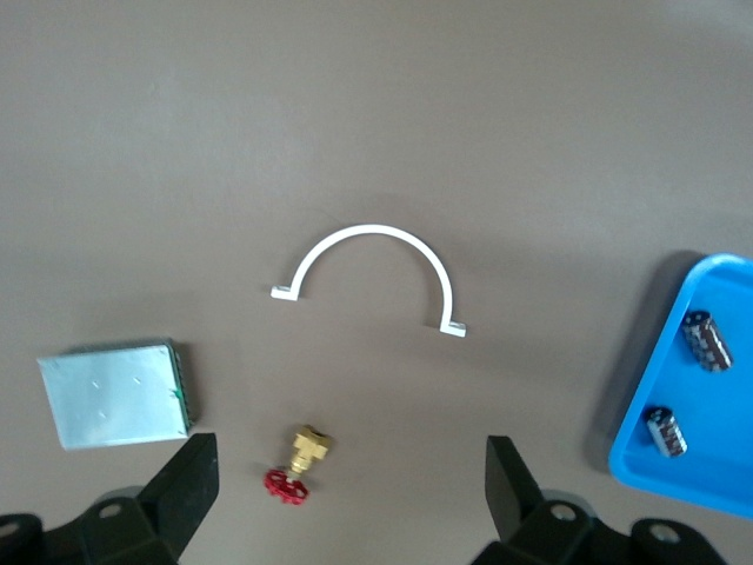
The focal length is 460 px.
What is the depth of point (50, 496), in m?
0.517
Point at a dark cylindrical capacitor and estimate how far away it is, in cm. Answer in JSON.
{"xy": [704, 338], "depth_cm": 45.8}
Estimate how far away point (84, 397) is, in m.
0.454
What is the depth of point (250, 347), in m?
0.486
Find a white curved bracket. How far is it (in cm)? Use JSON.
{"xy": [286, 293], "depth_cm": 44.9}
